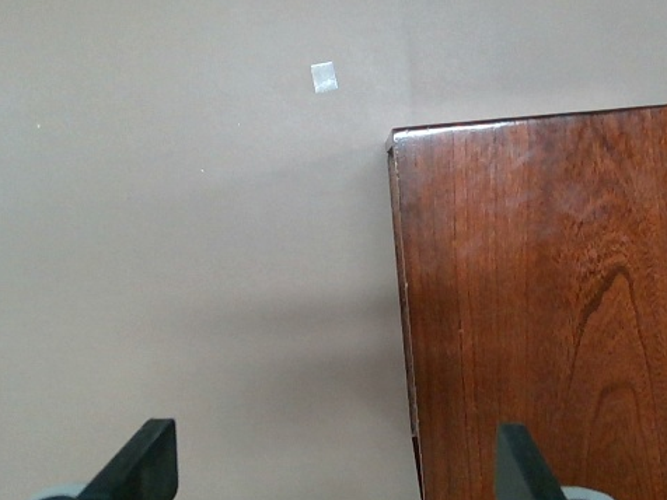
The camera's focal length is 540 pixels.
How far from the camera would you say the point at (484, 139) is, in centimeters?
Looks like 37.3 cm.

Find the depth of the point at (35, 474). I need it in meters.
Depth: 0.664 m.

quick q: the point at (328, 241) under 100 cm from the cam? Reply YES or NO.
YES

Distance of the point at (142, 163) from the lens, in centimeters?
I'd estimate 60.3 cm.

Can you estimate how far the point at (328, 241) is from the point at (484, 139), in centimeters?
Straight line: 26.4 cm.

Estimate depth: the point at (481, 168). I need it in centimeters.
It's 37.7 cm away.

